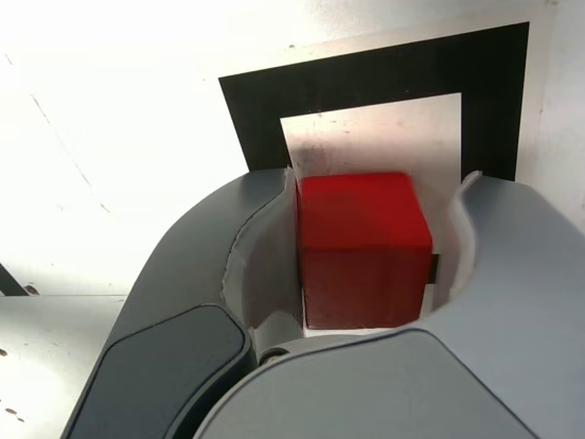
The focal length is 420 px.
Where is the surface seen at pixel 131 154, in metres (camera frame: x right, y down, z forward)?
(-0.067, -0.027, 0.172)

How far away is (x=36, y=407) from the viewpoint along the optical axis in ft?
1.218

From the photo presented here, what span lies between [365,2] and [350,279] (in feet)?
0.274

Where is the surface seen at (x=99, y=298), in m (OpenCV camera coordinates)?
(-0.114, 0.047, 0.243)

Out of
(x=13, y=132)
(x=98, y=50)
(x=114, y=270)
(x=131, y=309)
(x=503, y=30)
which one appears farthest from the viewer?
(x=114, y=270)

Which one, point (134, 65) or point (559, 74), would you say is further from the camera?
point (134, 65)

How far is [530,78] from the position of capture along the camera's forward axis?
12.6 cm

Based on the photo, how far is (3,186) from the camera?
19.8 centimetres

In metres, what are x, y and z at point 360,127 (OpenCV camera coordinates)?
(0.024, -0.033, 0.146)

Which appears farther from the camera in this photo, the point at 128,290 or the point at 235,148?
the point at 128,290

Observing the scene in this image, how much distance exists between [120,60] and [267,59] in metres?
0.055

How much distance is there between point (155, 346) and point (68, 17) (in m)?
0.126

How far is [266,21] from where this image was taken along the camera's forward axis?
0.424ft

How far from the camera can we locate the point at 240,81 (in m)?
0.143

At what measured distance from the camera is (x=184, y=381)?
2.59 inches

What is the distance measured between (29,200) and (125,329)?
0.532 feet

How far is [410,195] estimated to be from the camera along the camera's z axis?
140 millimetres

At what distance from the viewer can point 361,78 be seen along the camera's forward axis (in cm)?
13.5

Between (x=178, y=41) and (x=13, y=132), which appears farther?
(x=13, y=132)

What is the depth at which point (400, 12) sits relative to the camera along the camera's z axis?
12.1 centimetres

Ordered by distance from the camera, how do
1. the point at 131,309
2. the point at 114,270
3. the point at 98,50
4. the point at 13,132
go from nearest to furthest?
1. the point at 131,309
2. the point at 98,50
3. the point at 13,132
4. the point at 114,270

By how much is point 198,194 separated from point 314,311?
0.075 metres

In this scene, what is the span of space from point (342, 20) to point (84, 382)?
1.056 feet
